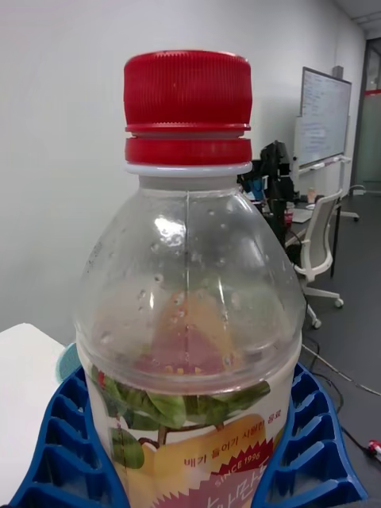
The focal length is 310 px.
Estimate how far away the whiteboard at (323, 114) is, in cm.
318.8
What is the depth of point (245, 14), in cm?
246.6
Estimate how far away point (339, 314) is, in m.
2.325
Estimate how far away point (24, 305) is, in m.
1.491
